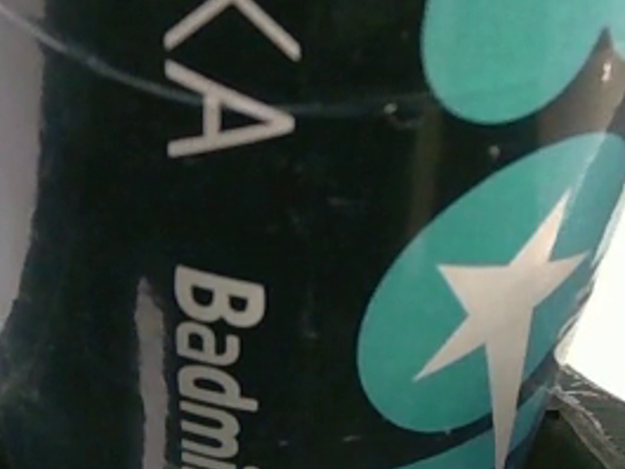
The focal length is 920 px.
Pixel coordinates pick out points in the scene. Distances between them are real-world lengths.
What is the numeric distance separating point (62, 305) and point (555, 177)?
39 millimetres

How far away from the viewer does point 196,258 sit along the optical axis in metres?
0.066

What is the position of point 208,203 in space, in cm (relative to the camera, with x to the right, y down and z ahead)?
(-0.7, -0.2, 6.2)

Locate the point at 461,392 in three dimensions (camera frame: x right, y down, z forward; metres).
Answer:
(0.013, 0.013, 0.079)

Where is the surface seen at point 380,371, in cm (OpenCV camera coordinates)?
(0.5, 1.1, 7.3)

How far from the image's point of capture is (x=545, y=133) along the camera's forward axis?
6.2 cm

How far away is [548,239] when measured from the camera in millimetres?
70

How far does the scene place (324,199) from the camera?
2.43 inches

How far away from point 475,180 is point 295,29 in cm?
1.7

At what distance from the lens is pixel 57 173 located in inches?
2.54

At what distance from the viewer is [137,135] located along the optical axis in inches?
2.37

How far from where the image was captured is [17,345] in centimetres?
8.2

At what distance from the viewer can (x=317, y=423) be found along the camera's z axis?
76 millimetres

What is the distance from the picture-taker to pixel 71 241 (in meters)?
0.068

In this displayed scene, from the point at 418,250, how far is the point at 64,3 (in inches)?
1.14

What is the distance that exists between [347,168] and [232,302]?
0.048ft

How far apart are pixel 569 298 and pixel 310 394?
2.4cm

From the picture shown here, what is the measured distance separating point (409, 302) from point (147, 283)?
0.064ft
